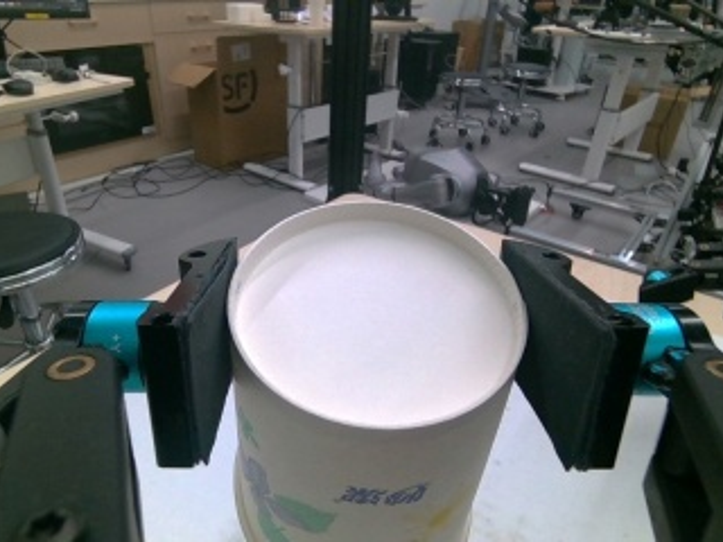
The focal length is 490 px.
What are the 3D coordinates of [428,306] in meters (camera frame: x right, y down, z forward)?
(0.013, 0.007, 0.095)

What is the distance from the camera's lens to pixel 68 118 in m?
1.67

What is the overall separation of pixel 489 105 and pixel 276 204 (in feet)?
7.33

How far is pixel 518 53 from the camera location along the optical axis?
13.805ft

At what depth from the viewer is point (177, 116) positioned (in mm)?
2730

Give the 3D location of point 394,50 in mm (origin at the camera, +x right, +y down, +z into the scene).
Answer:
(172, -1189, 2660)

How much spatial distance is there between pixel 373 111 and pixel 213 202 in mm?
998

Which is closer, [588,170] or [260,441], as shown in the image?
[260,441]

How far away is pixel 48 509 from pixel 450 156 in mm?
2182

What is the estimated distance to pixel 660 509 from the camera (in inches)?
2.93

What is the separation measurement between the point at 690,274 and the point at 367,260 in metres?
0.33

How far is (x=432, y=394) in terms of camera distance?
3.23 inches

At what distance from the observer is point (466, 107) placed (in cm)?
387.4

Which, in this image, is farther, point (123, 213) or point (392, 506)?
point (123, 213)

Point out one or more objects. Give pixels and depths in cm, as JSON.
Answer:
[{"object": "cardboard box", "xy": [242, 95], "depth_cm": 248.6}]

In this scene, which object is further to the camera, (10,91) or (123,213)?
(123,213)

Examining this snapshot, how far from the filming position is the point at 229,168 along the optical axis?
263.2 centimetres

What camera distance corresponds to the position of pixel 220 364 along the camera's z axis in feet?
0.29
